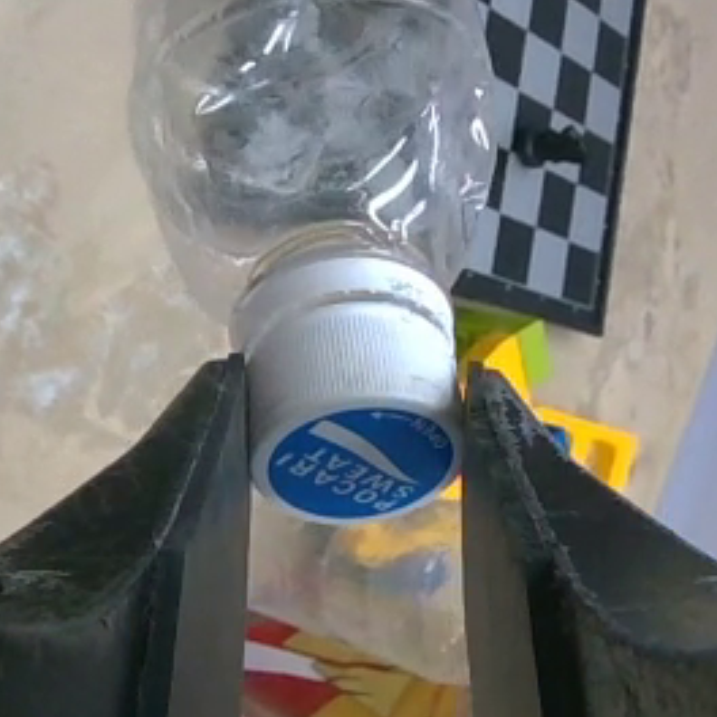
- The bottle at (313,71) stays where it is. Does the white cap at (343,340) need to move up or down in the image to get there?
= up
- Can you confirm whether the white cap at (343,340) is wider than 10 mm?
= Yes.
